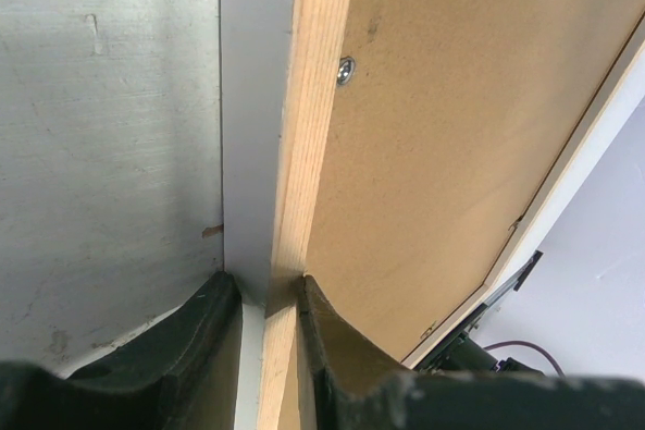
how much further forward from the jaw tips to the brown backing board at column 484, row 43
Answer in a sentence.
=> In the pointing direction, the distance still to close between the jaws and the brown backing board at column 484, row 43 is 8.0 cm.
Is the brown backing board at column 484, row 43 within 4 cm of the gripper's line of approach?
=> Nope.
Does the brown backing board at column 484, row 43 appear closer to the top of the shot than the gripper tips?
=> Yep.
